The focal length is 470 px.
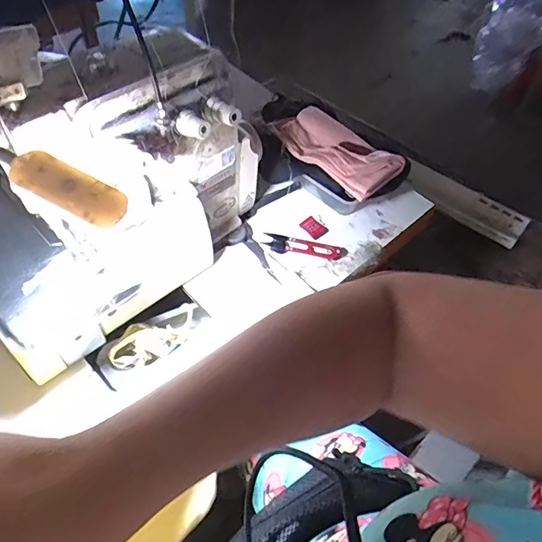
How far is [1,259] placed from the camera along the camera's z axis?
1.365 ft

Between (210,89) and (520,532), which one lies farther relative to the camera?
(210,89)

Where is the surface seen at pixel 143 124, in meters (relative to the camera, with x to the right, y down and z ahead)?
(-0.111, -0.127, 0.406)

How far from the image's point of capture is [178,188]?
1.553 feet

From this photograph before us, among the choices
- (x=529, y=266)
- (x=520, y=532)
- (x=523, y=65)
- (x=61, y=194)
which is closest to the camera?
(x=520, y=532)

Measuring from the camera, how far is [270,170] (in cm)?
64.1

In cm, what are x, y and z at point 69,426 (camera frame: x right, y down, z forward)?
(-20.2, 15.6, 46.8)

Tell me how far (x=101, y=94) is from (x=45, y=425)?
317mm

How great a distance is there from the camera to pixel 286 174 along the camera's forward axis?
632mm

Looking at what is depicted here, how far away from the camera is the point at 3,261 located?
41.6cm

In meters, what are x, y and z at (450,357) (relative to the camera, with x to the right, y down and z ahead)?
(0.094, 0.045, 0.245)

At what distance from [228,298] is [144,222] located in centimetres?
13.4

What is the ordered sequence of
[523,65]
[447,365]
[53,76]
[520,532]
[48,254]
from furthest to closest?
[523,65] > [48,254] > [53,76] > [447,365] > [520,532]

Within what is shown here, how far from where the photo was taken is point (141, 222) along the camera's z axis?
0.451 m

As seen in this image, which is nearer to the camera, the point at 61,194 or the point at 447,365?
the point at 447,365

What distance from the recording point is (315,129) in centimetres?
64.9

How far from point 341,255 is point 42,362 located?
35.1cm

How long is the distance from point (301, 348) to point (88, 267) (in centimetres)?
24.3

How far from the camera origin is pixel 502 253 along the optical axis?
0.906 m

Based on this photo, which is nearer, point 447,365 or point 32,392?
point 447,365

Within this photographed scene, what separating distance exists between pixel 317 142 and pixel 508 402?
0.497m

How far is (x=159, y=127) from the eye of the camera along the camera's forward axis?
408mm

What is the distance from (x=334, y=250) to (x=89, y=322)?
0.297m
